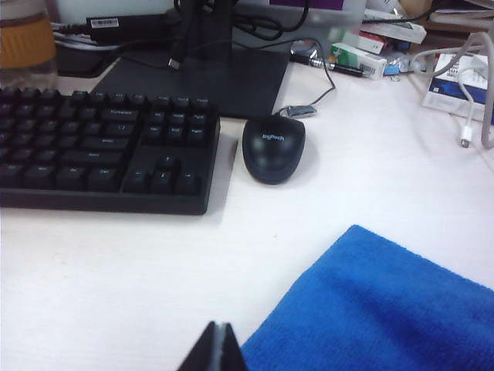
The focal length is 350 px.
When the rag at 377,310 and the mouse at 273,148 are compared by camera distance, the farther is the mouse.
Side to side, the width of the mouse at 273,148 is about 5.7 cm.
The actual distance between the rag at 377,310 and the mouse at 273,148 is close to 16.6 cm.
